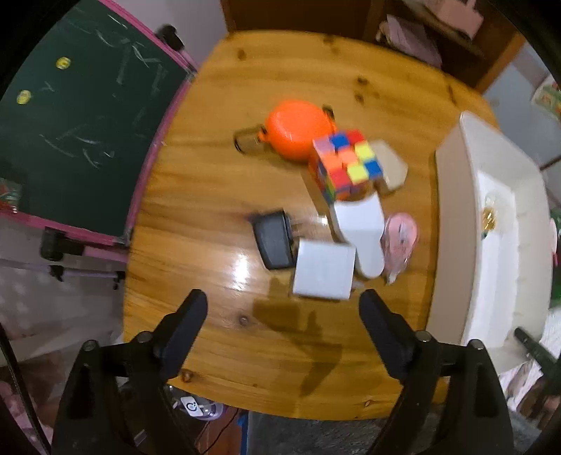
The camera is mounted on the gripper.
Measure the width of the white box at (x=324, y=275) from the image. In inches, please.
I'd estimate 2.1 inches.
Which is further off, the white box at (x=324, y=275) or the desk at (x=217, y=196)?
Probably the desk.
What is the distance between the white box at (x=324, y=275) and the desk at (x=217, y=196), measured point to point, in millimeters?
Straight line: 149 millimeters.
